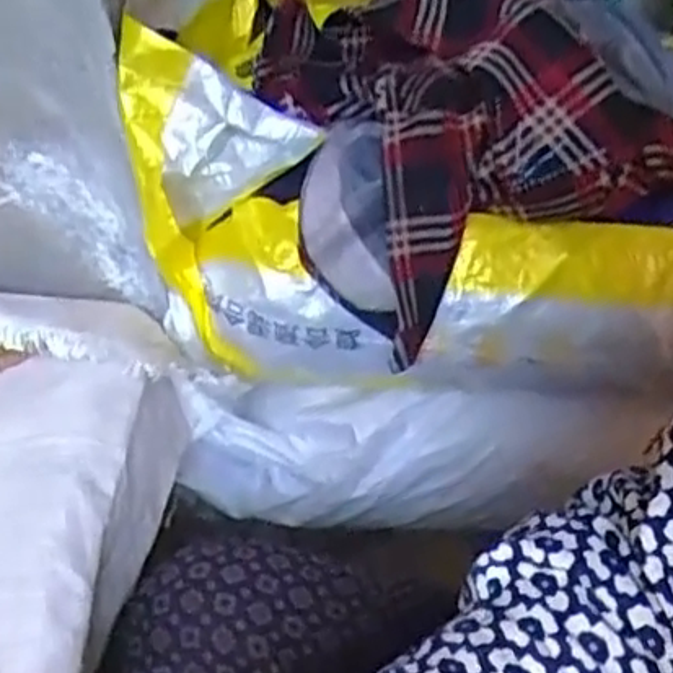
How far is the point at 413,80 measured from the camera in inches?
22.35

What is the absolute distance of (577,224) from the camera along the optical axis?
0.578m

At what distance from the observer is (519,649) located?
338 mm

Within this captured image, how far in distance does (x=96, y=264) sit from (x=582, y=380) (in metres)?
0.317

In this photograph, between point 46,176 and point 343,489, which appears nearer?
point 46,176

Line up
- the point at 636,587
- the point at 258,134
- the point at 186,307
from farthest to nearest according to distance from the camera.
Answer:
the point at 186,307 > the point at 258,134 > the point at 636,587

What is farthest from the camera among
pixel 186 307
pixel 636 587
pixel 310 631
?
pixel 186 307

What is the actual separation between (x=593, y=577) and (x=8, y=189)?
15.81 inches

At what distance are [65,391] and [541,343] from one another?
28.4 centimetres

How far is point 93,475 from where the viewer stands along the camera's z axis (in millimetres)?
494

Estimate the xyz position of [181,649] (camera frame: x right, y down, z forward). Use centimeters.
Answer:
(-7.2, 14.4, 44.1)

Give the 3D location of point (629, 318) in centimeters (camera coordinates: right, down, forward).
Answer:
(17.9, -1.1, 58.1)

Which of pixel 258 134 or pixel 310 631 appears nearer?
pixel 310 631

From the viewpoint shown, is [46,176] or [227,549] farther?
[46,176]

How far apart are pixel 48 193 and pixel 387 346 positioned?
22.7cm

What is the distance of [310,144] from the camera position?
0.562 meters

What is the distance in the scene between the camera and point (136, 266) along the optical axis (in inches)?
24.06

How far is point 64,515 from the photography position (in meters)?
0.465

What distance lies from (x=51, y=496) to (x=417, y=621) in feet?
0.624

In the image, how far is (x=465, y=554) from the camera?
0.753m

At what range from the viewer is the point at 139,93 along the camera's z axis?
527mm

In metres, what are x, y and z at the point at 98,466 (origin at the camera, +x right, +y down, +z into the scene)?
(-0.126, 0.069, 0.500)

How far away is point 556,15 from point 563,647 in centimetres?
36.8
